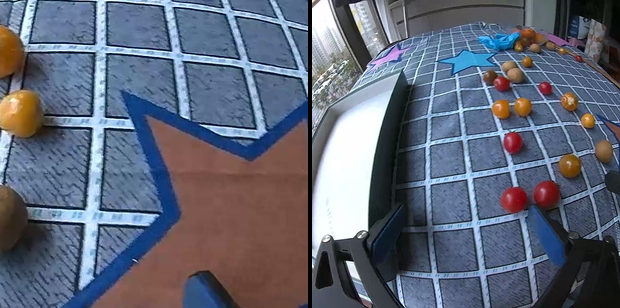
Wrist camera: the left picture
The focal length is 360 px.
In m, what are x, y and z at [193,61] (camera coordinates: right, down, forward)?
(0.023, -0.047, 0.182)

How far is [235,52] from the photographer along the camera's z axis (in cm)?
19.2

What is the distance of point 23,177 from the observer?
0.445 ft

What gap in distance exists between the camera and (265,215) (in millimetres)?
149

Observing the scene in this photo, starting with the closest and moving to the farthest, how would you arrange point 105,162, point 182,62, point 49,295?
1. point 49,295
2. point 105,162
3. point 182,62

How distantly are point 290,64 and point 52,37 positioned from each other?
0.14 metres

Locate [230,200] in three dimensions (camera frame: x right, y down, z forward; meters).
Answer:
(0.033, 0.019, 0.149)

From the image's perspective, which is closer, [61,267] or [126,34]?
[61,267]

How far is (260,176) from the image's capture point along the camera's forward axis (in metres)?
0.16

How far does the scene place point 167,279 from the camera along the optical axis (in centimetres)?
12.8

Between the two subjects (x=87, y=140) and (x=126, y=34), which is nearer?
(x=87, y=140)

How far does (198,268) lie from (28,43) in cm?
13.3

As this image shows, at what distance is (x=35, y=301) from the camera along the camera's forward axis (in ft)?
0.38

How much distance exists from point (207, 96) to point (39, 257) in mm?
107

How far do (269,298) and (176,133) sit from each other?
0.08m

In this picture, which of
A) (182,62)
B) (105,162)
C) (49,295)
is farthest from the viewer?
(182,62)

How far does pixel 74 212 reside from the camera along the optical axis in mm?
134

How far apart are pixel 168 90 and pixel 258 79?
0.05 meters

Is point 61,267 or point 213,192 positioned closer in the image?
point 61,267

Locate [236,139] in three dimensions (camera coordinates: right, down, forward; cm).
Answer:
(3.9, -0.7, 16.4)

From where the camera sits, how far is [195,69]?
18.0 cm

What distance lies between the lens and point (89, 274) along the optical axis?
0.407ft

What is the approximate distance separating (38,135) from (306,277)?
132 mm
